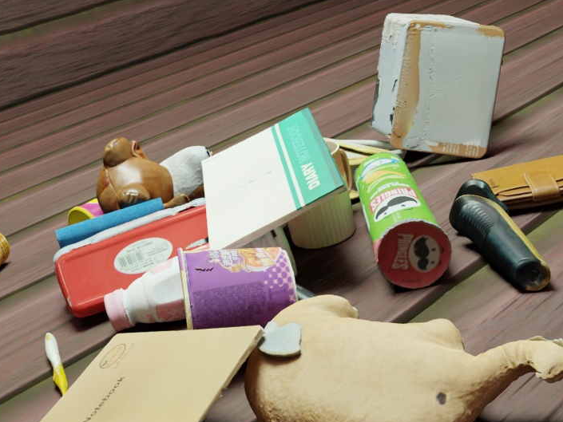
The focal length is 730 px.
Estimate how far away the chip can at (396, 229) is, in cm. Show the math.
Edge pixels: (363, 161), (433, 284)
Physical span across the line of sight ≈ 15.4 cm
Span in pixels = √((433 - 363)² + (284 - 161)²) = 142 px
Depth = focal length × physical span / span in pixels = 730 × 15.4 / 142 = 79.2 cm
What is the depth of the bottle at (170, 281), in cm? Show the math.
Edge pixels: (103, 298), (294, 277)
Physical span across the line of sight ≈ 20.0 cm
Span in pixels = √((294 - 103)² + (298 - 277)²) = 192 px
Depth = focal length × physical span / span in pixels = 730 × 20.0 / 192 = 76.0 cm
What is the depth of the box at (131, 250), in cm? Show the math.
Edge pixels: (60, 289), (207, 230)
Physical span across the line of sight ≈ 18.7 cm
Span in pixels = √((207 - 60)² + (289 - 230)²) = 158 px
Depth = focal length × physical span / span in pixels = 730 × 18.7 / 158 = 86.4 cm
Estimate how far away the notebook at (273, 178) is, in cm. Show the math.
Edge pixels: (206, 224), (333, 158)
Physical span across the line of sight ≈ 15.7 cm
Span in pixels = √((333 - 206)² + (224 - 158)²) = 143 px
Depth = focal length × physical span / span in pixels = 730 × 15.7 / 143 = 80.1 cm
